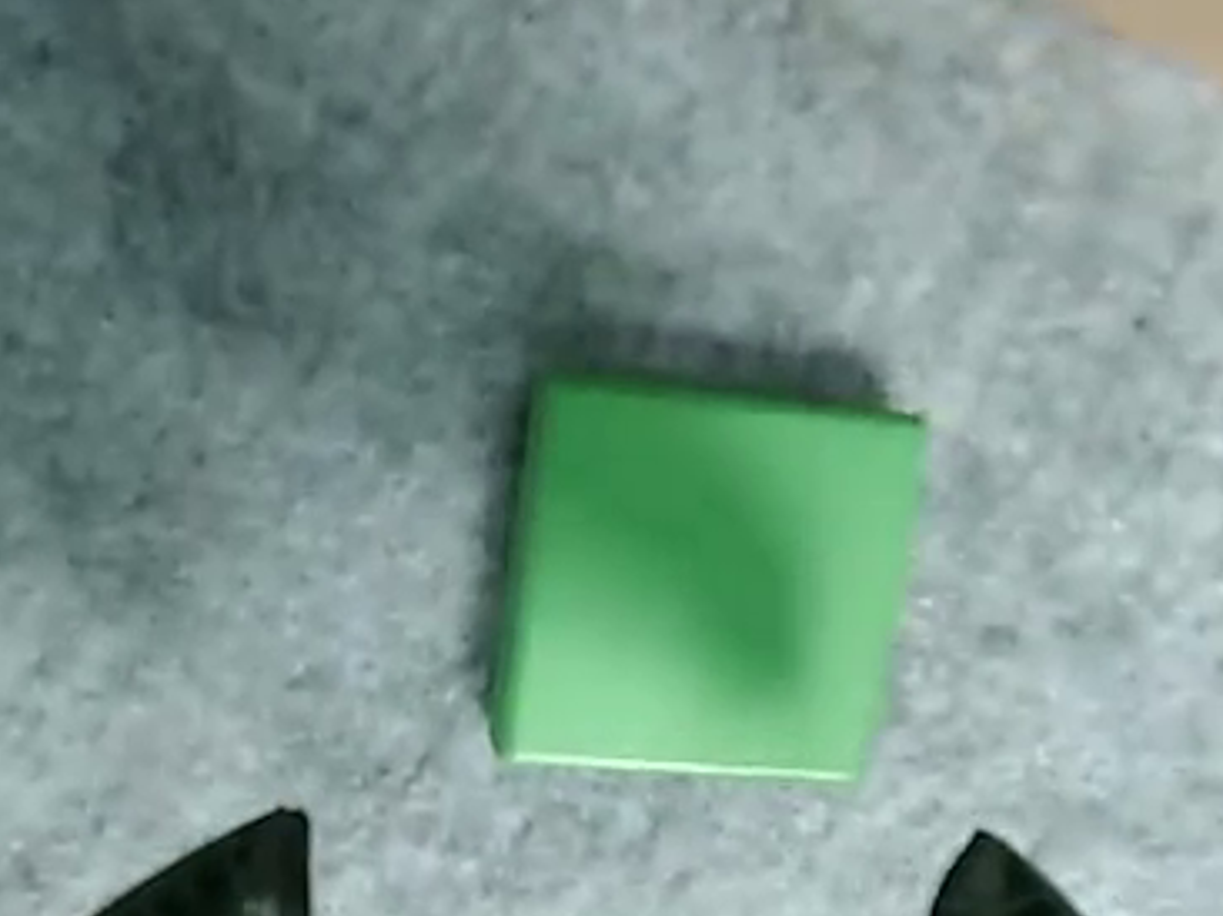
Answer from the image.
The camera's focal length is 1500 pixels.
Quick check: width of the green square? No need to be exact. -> about 0.04 meters
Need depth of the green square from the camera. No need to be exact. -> about 0.14 meters
